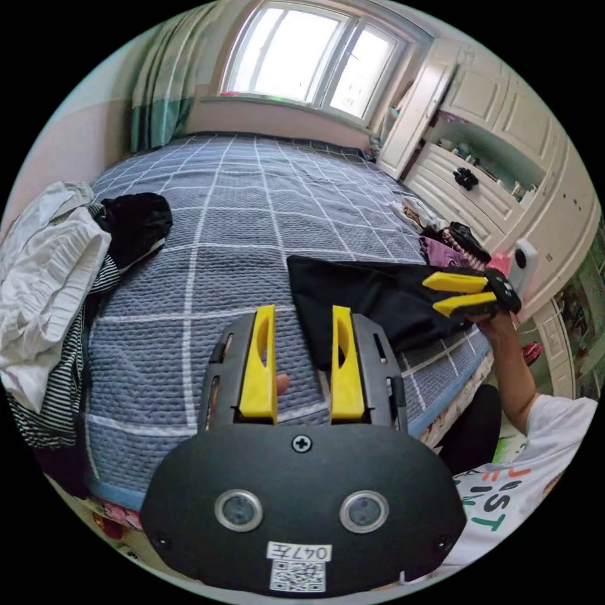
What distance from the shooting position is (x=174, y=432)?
14.7 centimetres

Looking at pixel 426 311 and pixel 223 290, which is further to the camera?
pixel 426 311

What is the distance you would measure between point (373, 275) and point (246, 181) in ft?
1.85

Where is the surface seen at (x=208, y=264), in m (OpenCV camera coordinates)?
(-0.181, -0.081, 0.301)

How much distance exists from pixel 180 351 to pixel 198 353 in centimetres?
2.8

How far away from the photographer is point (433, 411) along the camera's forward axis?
0.887ft

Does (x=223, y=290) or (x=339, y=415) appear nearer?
(x=339, y=415)

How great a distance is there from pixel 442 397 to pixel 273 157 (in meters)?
1.30

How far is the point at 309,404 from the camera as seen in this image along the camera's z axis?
224 millimetres

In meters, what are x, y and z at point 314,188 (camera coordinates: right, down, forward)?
(0.044, -0.515, 0.672)

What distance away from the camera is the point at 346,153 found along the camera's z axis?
1454 millimetres

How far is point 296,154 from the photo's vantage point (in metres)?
0.99

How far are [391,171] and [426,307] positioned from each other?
64.92 inches

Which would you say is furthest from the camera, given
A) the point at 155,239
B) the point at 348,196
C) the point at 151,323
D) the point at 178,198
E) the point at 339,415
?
the point at 348,196

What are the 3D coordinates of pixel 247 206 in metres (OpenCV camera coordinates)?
(-0.160, -0.288, 0.445)

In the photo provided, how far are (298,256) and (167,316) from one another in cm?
27.6

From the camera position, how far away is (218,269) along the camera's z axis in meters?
0.30

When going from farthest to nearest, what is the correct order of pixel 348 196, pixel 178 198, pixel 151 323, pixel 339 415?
pixel 348 196
pixel 178 198
pixel 151 323
pixel 339 415

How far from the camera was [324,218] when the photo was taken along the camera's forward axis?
530mm

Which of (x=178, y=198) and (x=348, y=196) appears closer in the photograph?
(x=178, y=198)

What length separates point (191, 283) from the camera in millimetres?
268

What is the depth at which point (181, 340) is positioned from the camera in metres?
0.21

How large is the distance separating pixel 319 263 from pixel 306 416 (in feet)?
0.94
